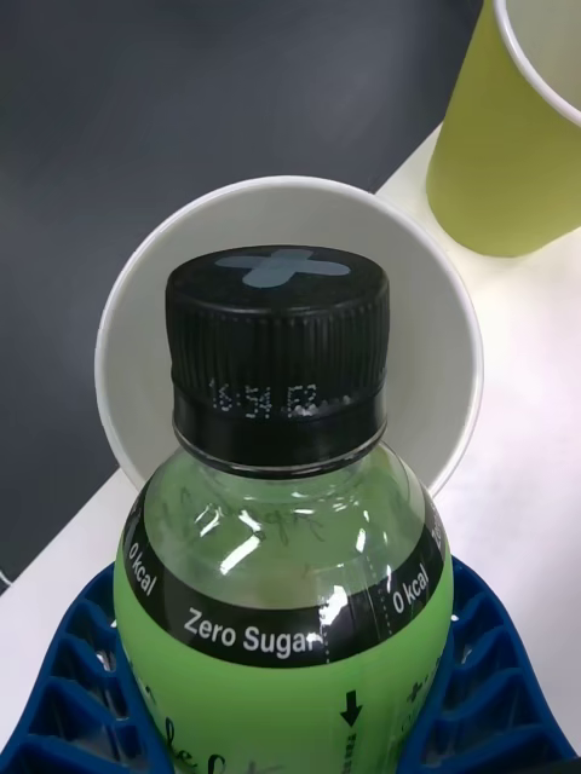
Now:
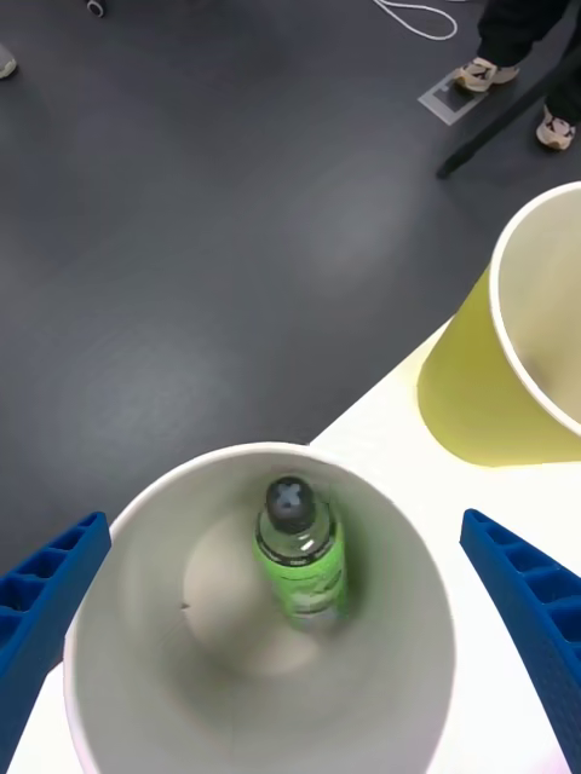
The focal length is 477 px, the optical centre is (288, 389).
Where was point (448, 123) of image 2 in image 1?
out of view
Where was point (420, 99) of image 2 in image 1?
out of view
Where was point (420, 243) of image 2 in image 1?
[426, 78]
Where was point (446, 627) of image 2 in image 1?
[460, 338]
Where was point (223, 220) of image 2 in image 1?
[207, 82]
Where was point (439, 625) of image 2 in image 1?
[454, 342]
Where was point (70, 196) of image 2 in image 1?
[40, 77]
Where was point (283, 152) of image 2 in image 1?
out of view
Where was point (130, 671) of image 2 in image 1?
[164, 436]
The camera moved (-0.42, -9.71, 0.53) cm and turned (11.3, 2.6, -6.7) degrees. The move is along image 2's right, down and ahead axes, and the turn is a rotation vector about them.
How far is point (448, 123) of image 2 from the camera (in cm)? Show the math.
In image 1: out of view, so can't triangulate
Estimated depth ~ 166.6 cm
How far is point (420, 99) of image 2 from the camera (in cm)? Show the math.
In image 1: out of view, so can't triangulate
Estimated depth ~ 168.8 cm
